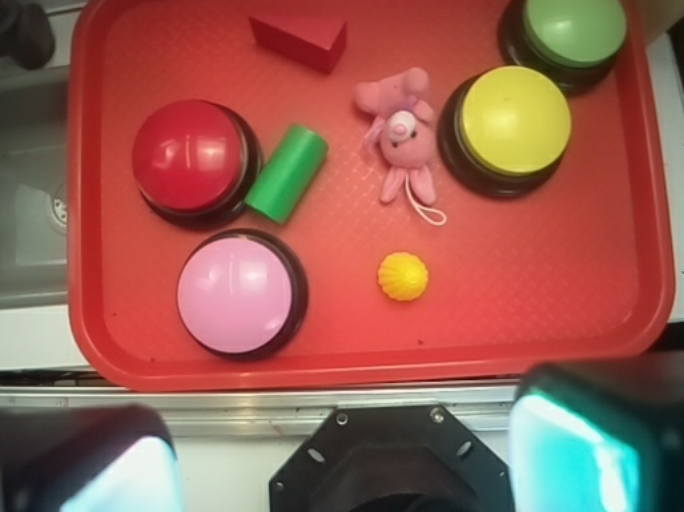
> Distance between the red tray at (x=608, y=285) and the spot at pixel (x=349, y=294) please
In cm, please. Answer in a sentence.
The 3D distance between the red tray at (x=608, y=285) and the spot at pixel (x=349, y=294) comes to 18.4 cm.
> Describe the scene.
A red tray holds four large domed buttons in red, pink, yellow and green, along with a pink plush toy, a few small colored objects and blocks. The tray sits on a light surface beside a grey sink. Dark gripper parts are visible along the bottom edge.
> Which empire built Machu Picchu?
The Inca Empire
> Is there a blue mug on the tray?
No, there is no blue mug on the tray.
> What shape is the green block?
The green block is a cylinder.
